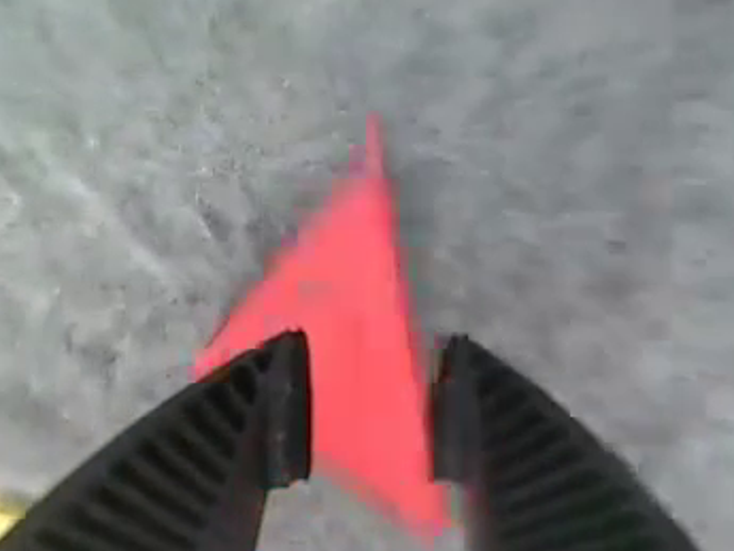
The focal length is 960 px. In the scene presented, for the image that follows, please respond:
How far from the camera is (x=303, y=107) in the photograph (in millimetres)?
195

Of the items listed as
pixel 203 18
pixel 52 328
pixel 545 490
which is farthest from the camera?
pixel 52 328

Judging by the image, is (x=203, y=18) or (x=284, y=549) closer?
(x=203, y=18)

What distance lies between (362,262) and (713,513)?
100 mm

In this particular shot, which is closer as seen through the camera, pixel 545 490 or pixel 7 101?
pixel 545 490

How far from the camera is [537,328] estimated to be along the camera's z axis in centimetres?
21.0

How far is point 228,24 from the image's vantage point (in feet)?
0.624

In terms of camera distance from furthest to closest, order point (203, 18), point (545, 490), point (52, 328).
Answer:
point (52, 328), point (203, 18), point (545, 490)

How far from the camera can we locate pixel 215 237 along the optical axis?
0.670 ft

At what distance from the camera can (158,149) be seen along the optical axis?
0.199 m

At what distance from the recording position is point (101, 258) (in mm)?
206

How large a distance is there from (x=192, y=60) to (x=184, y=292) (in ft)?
0.163

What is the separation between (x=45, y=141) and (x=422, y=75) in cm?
7.9

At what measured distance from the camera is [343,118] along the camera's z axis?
0.196 m

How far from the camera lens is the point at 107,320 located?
21.1cm

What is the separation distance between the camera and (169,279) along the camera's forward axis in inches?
8.17

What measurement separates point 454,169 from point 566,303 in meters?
0.039

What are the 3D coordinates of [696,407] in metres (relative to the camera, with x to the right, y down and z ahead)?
(0.073, 0.029, 0.215)

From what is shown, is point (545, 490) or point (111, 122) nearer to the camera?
point (545, 490)

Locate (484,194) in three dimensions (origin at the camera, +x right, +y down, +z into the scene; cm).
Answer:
(2.5, -1.7, 20.1)

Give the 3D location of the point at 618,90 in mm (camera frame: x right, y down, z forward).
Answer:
(51, -38, 193)

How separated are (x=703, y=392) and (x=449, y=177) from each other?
0.075m

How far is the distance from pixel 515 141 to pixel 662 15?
1.50 inches
